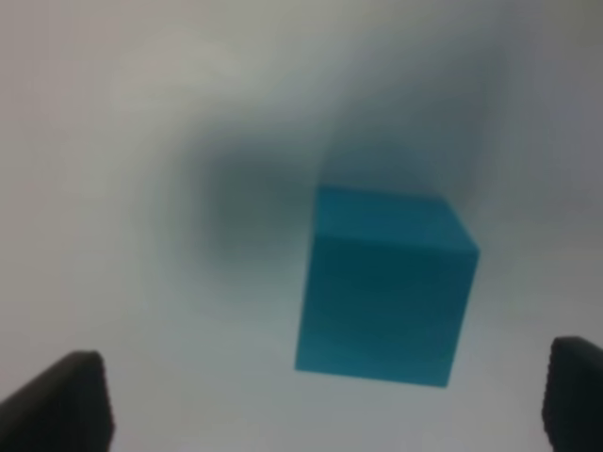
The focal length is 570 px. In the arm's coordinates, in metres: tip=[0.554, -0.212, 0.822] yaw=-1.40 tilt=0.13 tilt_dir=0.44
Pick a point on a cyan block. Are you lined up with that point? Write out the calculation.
Cyan block: pixel (394, 258)
Spot straight below the gripper: (311, 271)
Gap right in the picture: about 0.019 m
Gap up in the picture: about 0.015 m
Picture right, in the arm's axes = (cos(yaw), sin(yaw)) = (cos(-1.40), sin(-1.40)) = (0.170, -0.985)
Picture up, in the arm's axes = (-sin(yaw), cos(yaw)) = (0.985, 0.170)
Move = gap right * picture right + gap up * picture up = 0.019 * (0.170, -0.985) + 0.015 * (0.985, 0.170) = (0.018, -0.016) m
Goal = tip + move = (0.554, -0.212) + (0.018, -0.016) = (0.572, -0.228) m
Length of the move = sqrt(0.018^2 + (-0.016)^2) = 0.024 m
Lined up (within 0.02 m)? 0.024 >= 0.02, so no
